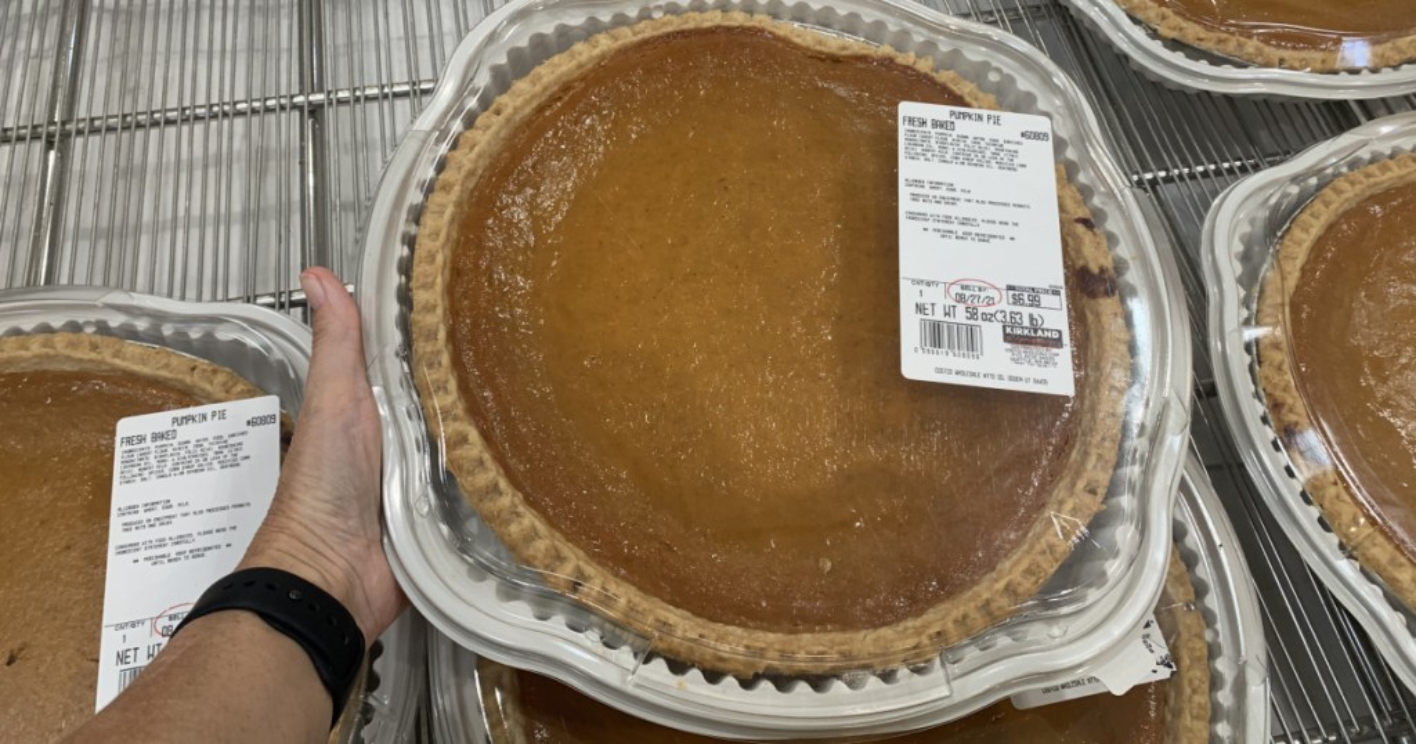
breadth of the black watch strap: 0.8 inches
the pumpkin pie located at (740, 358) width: 11.7 inches
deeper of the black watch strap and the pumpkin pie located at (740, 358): The pumpkin pie
